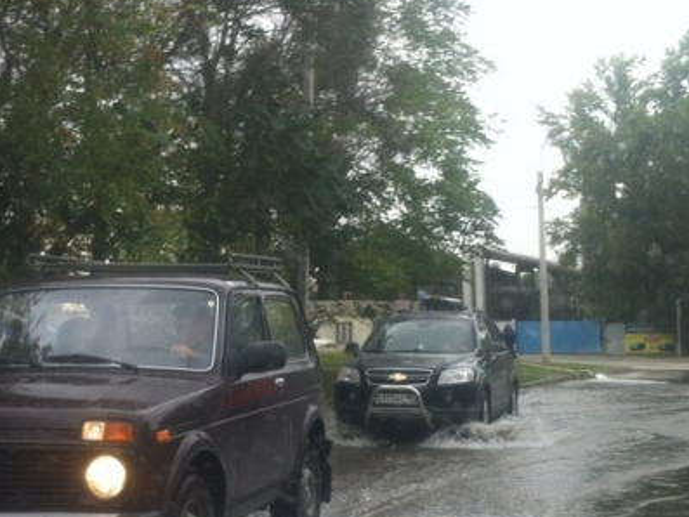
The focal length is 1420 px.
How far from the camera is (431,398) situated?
698 inches

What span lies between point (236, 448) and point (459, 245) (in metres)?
24.7

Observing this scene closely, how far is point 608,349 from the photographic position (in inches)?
2489

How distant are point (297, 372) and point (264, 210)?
16.5 meters

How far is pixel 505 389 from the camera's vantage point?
21071mm

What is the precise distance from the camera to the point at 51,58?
58.9 feet

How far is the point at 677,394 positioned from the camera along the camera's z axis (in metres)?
28.2

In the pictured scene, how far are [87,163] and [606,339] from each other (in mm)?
47709

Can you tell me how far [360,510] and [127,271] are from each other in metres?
3.40

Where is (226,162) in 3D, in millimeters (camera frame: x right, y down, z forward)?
(-2153, -1755, 25738)

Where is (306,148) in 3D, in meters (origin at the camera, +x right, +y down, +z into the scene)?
(-0.70, -2.01, 25.79)

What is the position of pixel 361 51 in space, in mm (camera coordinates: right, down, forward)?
(337, -4119, 28240)

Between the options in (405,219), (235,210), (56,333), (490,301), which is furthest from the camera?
(490,301)

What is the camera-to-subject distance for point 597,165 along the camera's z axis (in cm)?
5946

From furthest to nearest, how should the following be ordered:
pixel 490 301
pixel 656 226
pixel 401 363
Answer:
1. pixel 490 301
2. pixel 656 226
3. pixel 401 363

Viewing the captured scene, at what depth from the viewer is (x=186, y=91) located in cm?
2644

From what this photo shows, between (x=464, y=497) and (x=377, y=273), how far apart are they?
1902cm

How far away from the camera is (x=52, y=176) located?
1808 cm

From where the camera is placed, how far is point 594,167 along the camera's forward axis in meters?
59.5

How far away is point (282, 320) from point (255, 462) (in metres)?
1.70

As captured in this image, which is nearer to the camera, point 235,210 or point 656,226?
point 235,210

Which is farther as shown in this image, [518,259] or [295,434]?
[518,259]

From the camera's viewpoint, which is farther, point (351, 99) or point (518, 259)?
point (518, 259)
